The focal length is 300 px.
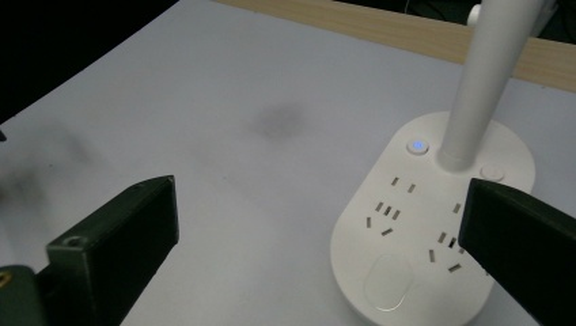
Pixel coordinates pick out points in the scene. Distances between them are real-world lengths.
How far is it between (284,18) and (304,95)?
217 millimetres

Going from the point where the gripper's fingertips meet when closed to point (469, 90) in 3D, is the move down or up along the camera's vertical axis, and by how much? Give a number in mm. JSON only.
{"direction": "up", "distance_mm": 45}

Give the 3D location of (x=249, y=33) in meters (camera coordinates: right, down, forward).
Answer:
(-0.058, -0.198, 0.450)

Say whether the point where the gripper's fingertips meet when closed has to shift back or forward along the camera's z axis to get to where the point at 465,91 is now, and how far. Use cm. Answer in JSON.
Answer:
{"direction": "forward", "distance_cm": 4.6}

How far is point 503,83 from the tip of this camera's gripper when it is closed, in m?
0.116

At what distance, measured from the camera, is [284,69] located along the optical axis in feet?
1.232

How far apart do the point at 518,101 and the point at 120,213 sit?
32.4 cm

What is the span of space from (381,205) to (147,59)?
455 millimetres

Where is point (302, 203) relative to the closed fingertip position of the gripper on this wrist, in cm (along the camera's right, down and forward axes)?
(0.4, 2.9, 14.9)

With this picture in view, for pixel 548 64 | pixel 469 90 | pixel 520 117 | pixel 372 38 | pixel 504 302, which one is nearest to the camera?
pixel 469 90

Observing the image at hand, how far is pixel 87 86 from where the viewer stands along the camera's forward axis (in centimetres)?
48.6

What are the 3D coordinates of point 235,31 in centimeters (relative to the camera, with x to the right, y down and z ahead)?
(-8.1, -20.5, 46.2)

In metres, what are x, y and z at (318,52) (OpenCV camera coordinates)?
(0.040, -0.142, 0.378)

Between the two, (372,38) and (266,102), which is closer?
(266,102)

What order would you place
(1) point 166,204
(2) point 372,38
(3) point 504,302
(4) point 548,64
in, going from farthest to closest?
1. (2) point 372,38
2. (4) point 548,64
3. (3) point 504,302
4. (1) point 166,204

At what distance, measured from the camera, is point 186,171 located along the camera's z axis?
319 millimetres

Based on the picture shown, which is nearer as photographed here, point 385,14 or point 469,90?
point 469,90

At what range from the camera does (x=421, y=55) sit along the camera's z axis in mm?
331

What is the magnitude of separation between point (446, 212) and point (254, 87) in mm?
262

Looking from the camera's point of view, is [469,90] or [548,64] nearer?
[469,90]

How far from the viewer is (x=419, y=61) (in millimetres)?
326

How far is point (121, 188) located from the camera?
0.330 m

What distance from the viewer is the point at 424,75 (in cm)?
31.1

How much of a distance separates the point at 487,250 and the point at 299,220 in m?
0.179

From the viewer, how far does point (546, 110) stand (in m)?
0.253

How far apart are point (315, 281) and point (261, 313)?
0.152ft

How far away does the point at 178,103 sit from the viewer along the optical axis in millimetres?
392
